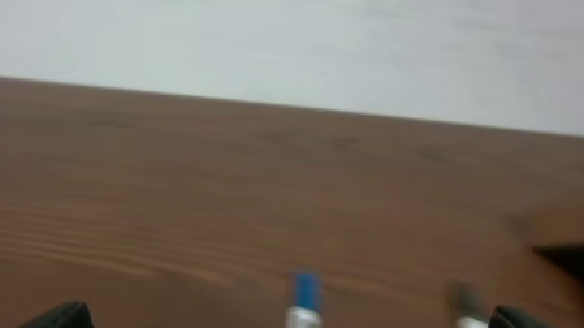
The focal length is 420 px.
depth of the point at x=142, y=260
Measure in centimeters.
33.6 centimeters

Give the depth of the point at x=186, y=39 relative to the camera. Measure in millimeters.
598 millimeters

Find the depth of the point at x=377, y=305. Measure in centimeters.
31.8 centimeters

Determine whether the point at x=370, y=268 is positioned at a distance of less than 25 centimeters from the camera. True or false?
False

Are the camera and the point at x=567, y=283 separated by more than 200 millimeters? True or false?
True

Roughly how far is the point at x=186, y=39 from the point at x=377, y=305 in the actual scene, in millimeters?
451 millimeters

